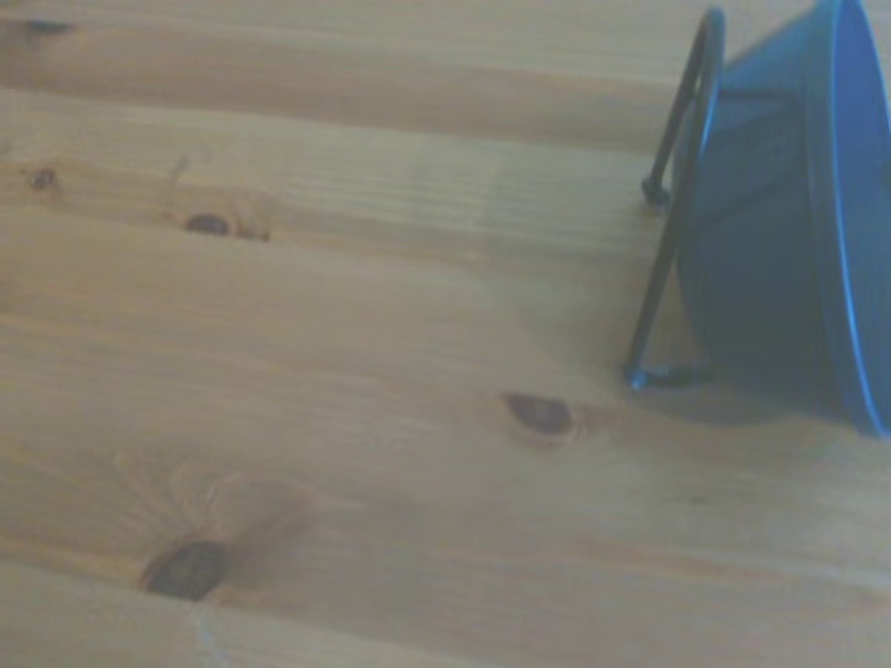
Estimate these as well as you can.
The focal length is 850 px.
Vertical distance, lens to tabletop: 31 centimetres
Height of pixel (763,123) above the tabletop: 11 centimetres
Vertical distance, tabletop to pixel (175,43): 0 centimetres
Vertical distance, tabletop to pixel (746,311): 9 centimetres
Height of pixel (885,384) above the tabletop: 3 centimetres
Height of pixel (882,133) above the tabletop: 4 centimetres
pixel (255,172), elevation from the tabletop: 0 centimetres
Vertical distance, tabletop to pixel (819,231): 12 centimetres
